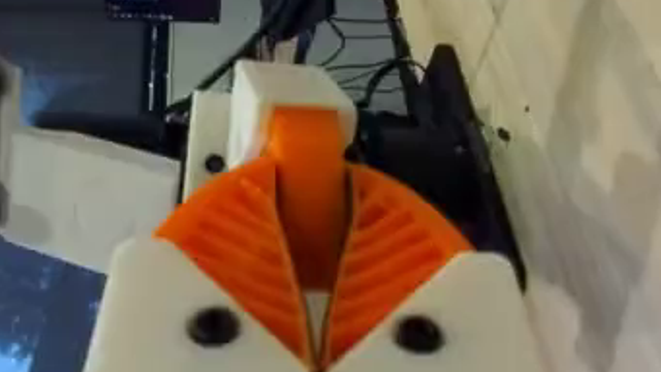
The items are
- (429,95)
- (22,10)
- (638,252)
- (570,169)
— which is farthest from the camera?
(22,10)

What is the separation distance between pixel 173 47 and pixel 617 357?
2939 mm

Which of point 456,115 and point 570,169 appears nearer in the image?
point 570,169

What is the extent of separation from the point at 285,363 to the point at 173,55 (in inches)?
120.82

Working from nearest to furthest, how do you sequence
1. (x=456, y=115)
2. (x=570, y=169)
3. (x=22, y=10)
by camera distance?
(x=570, y=169) < (x=456, y=115) < (x=22, y=10)

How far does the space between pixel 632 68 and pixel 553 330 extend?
146 mm

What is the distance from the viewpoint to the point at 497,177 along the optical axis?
45.1cm

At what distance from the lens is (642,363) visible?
12.40 inches

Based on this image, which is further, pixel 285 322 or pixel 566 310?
pixel 566 310

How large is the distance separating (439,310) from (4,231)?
0.247 meters

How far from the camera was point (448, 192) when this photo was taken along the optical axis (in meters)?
0.465

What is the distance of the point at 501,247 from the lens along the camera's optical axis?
0.431m

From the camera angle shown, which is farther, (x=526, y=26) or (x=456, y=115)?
(x=456, y=115)

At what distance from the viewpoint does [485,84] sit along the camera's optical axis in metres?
0.467

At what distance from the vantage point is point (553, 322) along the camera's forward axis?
38.7cm

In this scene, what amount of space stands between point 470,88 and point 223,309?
0.375 meters

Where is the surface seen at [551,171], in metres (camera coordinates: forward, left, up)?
(0.388, -0.119, 0.008)

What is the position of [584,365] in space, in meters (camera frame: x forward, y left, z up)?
(0.359, -0.123, -0.087)

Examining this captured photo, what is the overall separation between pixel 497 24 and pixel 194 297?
13.88 inches

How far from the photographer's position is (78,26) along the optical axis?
3215 millimetres

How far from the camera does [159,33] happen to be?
3138 mm

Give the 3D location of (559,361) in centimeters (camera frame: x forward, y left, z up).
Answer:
(38.3, -11.9, -9.1)

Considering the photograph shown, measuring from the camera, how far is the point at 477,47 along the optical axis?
48.1 cm
